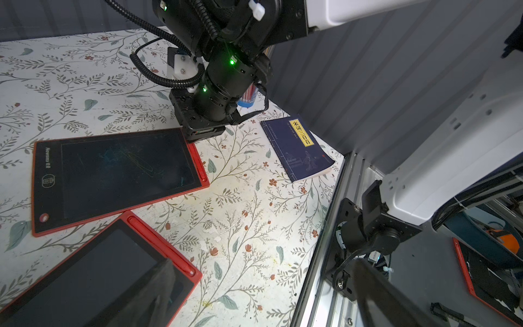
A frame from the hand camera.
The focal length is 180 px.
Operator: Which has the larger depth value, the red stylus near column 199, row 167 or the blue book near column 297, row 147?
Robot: blue book
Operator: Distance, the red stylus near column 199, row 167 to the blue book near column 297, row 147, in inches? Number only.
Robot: 9.9
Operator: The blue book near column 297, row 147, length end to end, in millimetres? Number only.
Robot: 187
